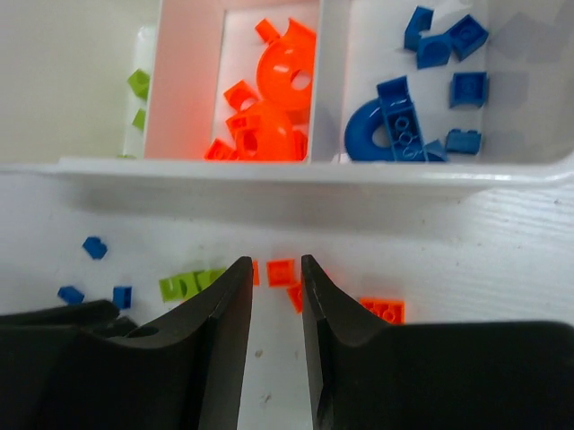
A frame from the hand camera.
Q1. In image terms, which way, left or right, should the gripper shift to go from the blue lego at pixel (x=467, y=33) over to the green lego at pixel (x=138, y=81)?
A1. left

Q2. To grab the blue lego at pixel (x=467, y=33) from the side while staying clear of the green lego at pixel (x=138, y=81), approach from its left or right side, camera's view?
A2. right

